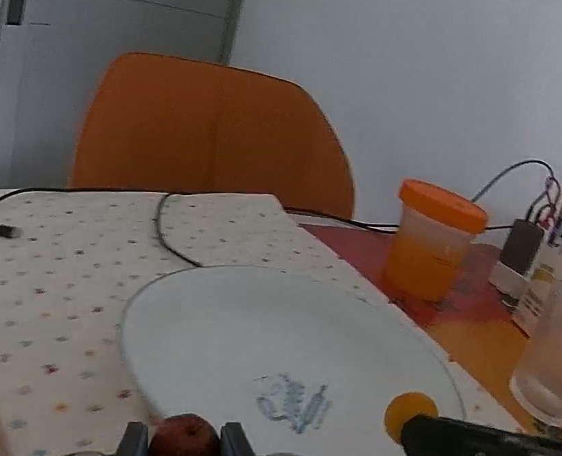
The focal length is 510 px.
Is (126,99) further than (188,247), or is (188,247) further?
(126,99)

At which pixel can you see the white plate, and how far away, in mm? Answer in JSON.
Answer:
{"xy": [227, 329], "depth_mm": 331}

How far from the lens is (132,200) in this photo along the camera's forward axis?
1.785 ft

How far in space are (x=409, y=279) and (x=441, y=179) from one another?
23.72 inches

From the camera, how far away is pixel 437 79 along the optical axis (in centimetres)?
107.4

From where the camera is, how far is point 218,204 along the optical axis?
23.11 inches

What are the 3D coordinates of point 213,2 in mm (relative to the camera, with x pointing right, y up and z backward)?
(-208, 826, -1705)

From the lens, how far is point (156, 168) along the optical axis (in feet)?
2.422

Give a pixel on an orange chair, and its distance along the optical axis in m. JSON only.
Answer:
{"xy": [213, 132], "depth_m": 0.824}

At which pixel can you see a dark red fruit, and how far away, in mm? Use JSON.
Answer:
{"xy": [184, 448], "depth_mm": 127}

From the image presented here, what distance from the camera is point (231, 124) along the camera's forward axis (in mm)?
838

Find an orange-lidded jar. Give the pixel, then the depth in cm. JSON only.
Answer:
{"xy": [432, 240], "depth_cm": 51.2}

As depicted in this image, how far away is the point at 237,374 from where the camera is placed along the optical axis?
0.988 ft

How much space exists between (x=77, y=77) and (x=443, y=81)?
1.146 m

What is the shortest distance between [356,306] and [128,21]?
60.07 inches

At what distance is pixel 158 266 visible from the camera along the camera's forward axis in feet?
1.356

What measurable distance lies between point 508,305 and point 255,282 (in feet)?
1.351

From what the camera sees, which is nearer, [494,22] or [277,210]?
[277,210]

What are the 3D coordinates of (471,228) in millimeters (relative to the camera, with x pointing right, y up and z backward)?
(198, 5, -502)

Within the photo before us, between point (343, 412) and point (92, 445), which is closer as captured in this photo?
point (92, 445)

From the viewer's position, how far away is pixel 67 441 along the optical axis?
0.214 metres
